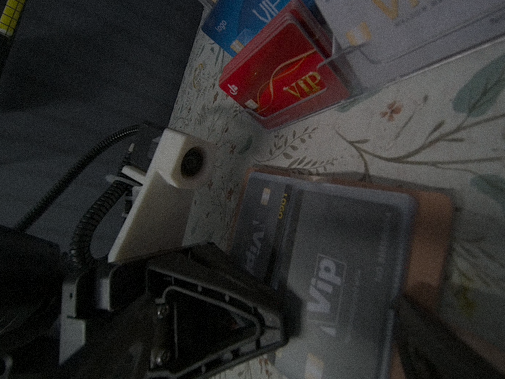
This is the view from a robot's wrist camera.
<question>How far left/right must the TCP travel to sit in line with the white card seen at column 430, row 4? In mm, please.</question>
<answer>65 mm right</answer>
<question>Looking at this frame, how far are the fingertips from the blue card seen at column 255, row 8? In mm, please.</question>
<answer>161 mm</answer>
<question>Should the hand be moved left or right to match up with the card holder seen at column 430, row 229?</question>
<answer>right</answer>
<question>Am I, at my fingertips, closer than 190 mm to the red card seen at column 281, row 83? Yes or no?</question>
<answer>yes</answer>
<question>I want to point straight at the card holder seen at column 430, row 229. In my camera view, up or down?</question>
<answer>up</answer>
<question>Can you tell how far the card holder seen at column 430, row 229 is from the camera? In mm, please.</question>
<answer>95 mm</answer>
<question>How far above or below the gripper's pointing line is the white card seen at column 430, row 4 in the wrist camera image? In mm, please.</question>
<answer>100 mm up</answer>
